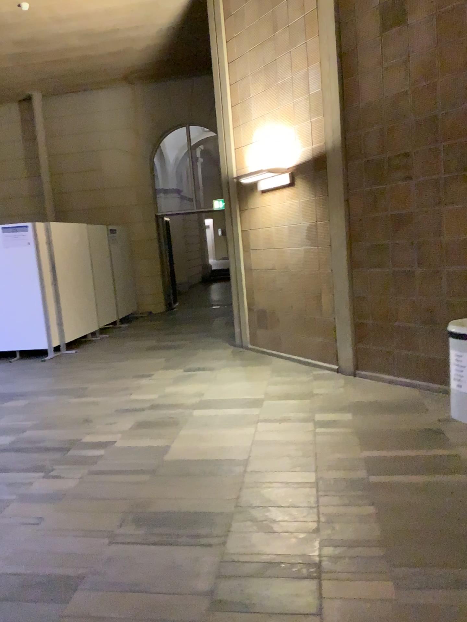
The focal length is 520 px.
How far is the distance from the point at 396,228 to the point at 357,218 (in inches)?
16.9

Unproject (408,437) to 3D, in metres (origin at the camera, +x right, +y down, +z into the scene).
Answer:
(1.22, 0.92, 3.58)

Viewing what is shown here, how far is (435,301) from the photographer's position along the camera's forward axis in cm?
443

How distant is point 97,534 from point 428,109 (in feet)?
12.9

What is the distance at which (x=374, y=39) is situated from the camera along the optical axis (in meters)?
4.53

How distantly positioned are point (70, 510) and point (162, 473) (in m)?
0.61

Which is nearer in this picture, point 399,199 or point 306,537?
point 306,537

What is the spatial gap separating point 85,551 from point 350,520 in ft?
4.35

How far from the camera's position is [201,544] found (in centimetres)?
251

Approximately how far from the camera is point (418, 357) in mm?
4613

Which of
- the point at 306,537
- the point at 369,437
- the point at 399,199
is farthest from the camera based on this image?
the point at 399,199

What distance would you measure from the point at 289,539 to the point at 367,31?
423 cm

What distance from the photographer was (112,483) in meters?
3.22

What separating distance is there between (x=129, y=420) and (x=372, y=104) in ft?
11.5

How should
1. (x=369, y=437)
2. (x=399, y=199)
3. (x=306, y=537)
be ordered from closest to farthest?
(x=306, y=537)
(x=369, y=437)
(x=399, y=199)

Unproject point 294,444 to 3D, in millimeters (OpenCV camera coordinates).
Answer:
(435, 989, 3631)

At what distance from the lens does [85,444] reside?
3.89 m

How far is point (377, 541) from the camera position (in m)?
2.42

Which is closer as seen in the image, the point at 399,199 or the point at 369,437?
the point at 369,437

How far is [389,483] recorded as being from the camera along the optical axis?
2.96 metres

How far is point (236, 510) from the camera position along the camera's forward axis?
281 centimetres

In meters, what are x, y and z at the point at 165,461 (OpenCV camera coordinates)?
(-0.45, 1.07, 3.49)
